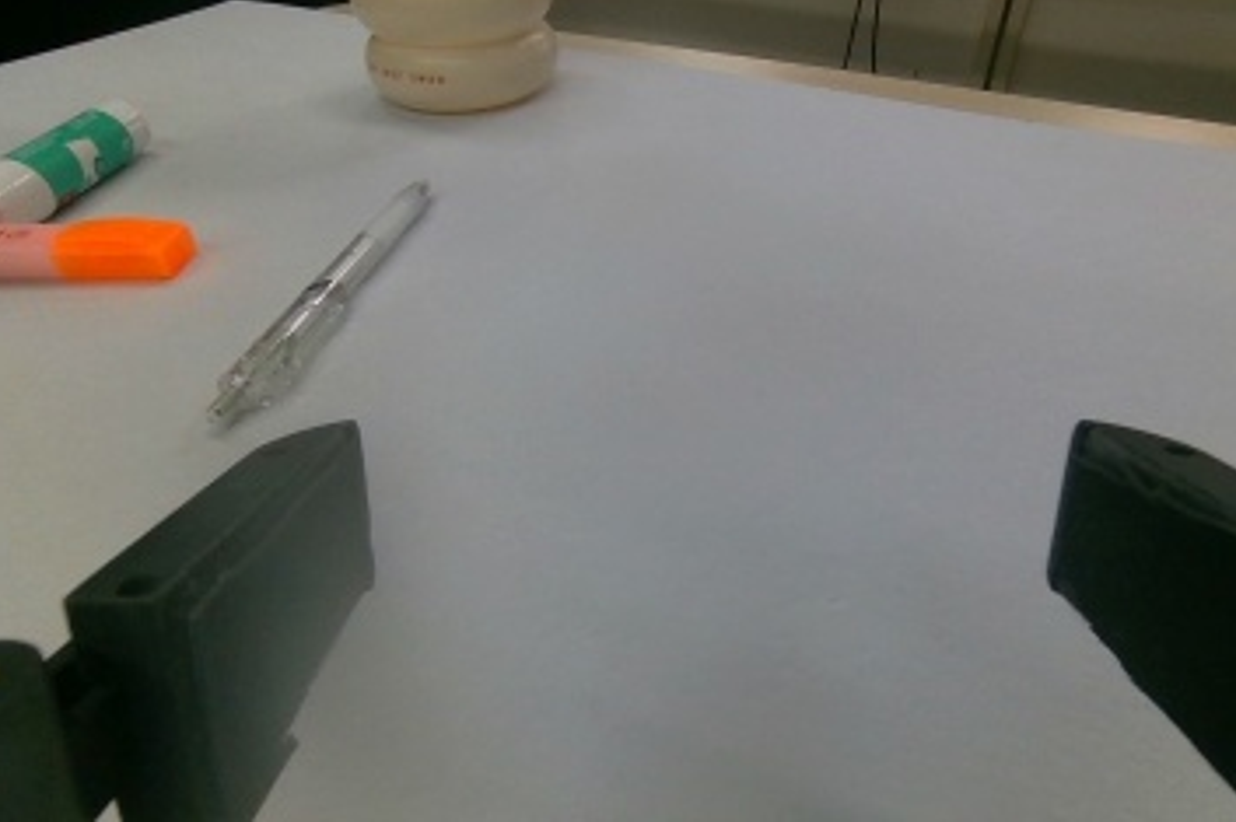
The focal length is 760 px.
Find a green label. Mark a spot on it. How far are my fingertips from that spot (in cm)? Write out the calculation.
Where the fingertips would meet: at (699, 445), depth ~ 11.2 cm
Green label: at (82, 152), depth ~ 32.3 cm
Forward = object depth - fingertip depth = 32.3 - 11.2 = 21.1 cm
Right of the fingertips ~ -24.7 cm
Down from the fingertips ~ -11.3 cm
Straight-line distance = sqrt(forward**2 + right**2 + down**2) = sqrt(21.1**2 + (-24.7)**2 + (-11.3)**2) = 34.4 cm
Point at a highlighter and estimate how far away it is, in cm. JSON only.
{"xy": [103, 250], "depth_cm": 26.5}
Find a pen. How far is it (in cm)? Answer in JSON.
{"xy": [267, 369], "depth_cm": 21.8}
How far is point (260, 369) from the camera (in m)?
0.217
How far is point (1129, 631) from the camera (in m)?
0.080
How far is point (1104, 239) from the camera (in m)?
0.278
